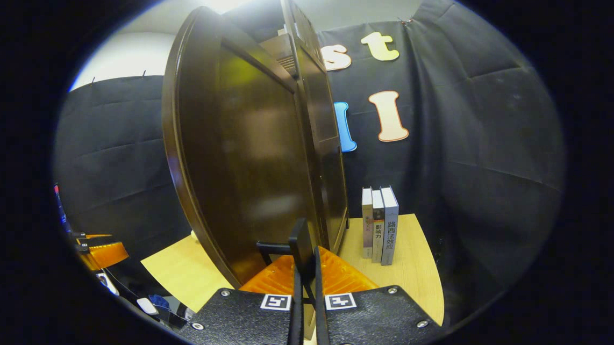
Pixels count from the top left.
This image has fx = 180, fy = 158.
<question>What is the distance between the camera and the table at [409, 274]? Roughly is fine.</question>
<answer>0.37 m</answer>
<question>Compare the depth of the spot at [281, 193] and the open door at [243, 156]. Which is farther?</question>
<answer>the spot at [281, 193]</answer>
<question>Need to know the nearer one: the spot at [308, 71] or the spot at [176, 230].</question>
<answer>the spot at [308, 71]</answer>
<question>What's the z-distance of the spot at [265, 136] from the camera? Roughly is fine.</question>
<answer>0.17 m</answer>
